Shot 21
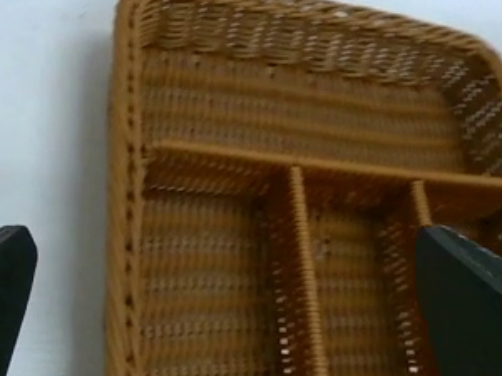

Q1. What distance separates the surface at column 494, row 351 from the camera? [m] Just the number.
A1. 0.104

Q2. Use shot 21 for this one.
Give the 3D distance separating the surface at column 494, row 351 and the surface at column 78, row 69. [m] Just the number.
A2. 0.372

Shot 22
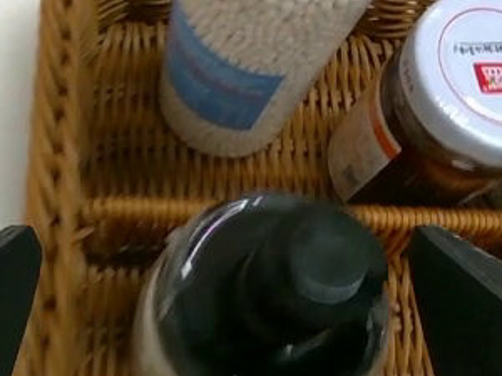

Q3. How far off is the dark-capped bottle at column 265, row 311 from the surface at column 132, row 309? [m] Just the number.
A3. 0.131

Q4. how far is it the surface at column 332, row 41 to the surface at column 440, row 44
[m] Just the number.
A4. 0.042

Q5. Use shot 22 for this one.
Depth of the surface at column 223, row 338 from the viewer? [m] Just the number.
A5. 0.149

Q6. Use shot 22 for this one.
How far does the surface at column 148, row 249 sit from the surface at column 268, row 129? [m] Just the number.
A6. 0.066

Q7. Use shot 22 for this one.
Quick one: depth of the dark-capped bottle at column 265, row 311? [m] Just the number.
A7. 0.137

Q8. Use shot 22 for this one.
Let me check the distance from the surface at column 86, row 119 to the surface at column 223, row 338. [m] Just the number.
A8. 0.137

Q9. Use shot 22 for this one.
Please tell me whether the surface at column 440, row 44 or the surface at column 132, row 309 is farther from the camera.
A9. surface at column 132, row 309

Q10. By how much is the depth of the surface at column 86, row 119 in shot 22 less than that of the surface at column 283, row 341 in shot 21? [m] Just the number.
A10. 0.113

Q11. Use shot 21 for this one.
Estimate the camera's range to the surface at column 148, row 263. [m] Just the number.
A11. 0.376

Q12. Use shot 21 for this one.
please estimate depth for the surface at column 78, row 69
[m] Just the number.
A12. 0.427

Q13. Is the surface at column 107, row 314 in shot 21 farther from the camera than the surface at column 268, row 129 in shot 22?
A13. yes

